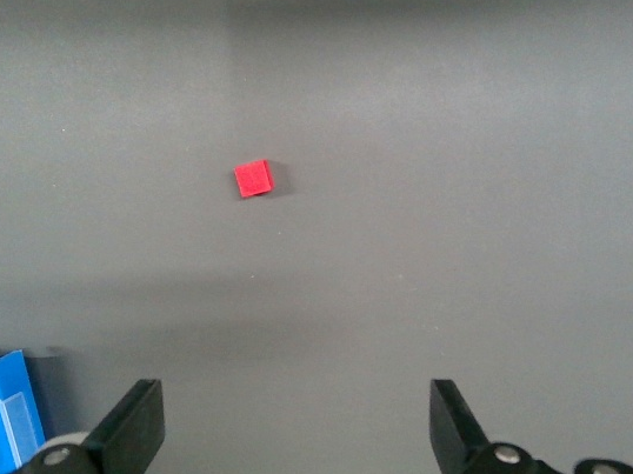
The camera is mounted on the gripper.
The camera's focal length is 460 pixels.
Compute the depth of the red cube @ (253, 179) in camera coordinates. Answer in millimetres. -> 550 mm
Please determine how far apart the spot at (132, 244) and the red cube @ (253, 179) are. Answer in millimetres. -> 180 mm
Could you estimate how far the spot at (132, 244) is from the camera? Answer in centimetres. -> 58.1 cm
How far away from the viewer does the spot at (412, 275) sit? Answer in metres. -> 0.582 m
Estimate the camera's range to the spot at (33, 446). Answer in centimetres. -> 58.7 cm
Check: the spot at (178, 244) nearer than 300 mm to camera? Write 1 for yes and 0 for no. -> 0
